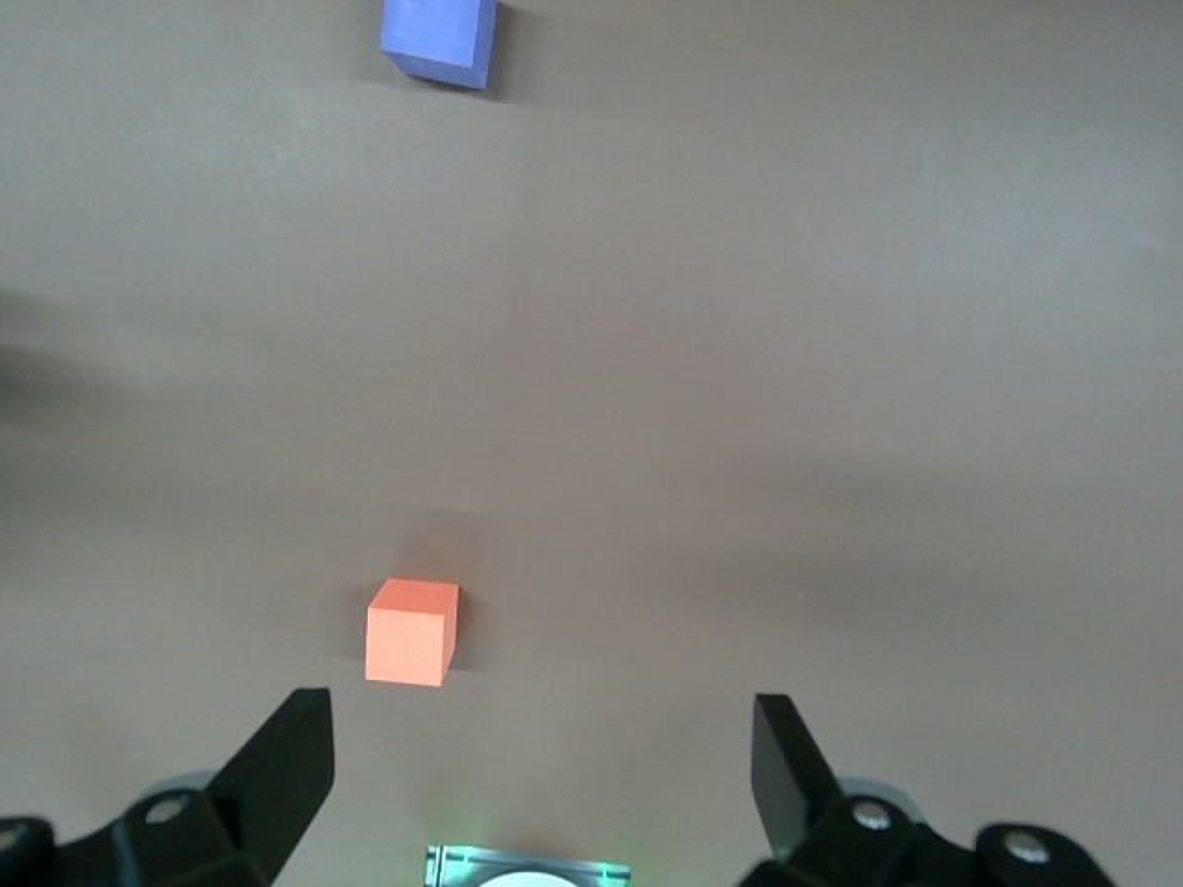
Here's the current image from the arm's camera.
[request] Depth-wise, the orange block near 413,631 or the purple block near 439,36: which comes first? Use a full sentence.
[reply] For the orange block near 413,631 versus the purple block near 439,36, closer to the camera is the purple block.
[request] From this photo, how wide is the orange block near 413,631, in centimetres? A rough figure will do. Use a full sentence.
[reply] A grasp on the orange block near 413,631 requires a jaw opening of about 7 cm.
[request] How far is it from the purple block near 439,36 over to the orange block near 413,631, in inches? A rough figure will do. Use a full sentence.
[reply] In the real scene, the purple block near 439,36 and the orange block near 413,631 are separated by 17 in, point to point.
